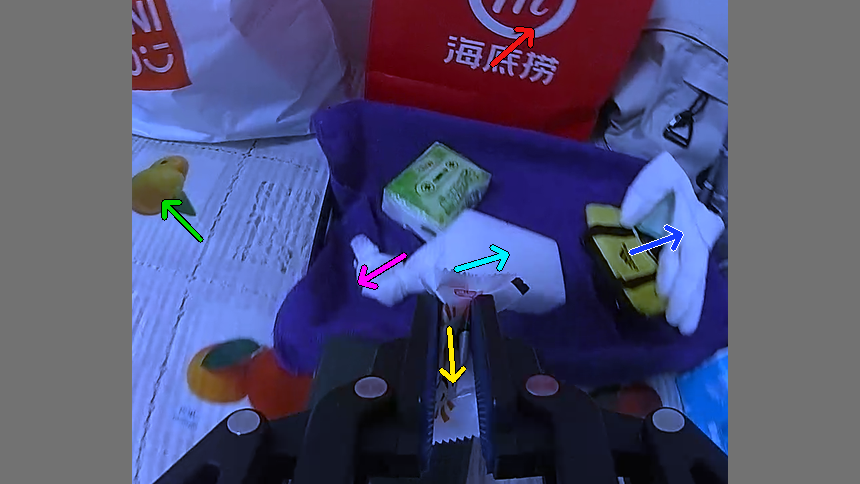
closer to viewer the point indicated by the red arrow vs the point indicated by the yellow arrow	point indicated by the yellow arrow
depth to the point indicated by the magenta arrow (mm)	254
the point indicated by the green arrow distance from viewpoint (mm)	277
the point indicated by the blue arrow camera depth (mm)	268
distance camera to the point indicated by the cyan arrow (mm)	256
